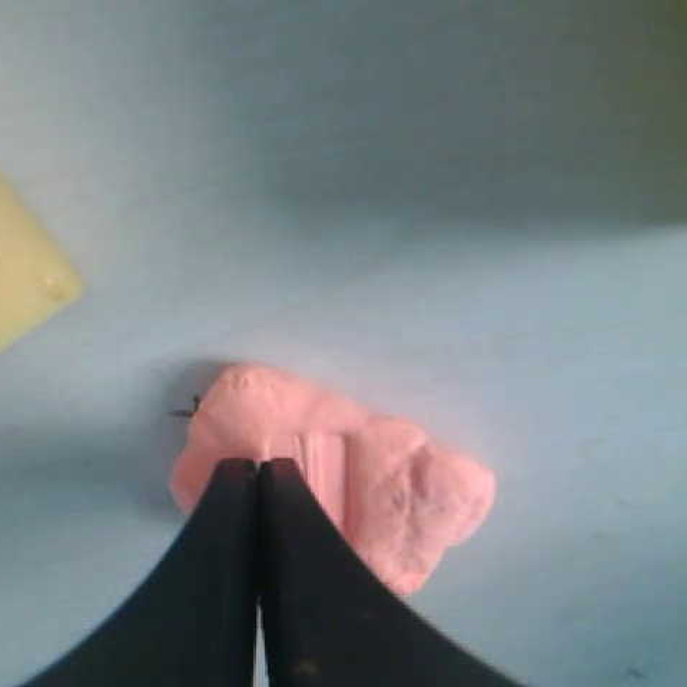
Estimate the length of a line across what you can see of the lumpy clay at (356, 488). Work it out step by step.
Real size ≈ 5.7 cm
Edges: (190, 425), (472, 532)
Size in pixels = sqrt((472 - 190)^2 + (532 - 425)^2) = 302 px
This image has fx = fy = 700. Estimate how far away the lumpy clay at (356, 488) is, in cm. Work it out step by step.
Distance = focal length * real size / size in pixels = 700 * 5.7 / 302 = 13.2 cm
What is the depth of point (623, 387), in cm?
12.9
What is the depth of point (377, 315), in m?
0.132
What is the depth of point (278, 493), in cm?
10.2
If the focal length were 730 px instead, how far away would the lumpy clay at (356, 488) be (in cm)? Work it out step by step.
Distance = focal length * real size / size in pixels = 730 * 5.7 / 302 = 13.8 cm
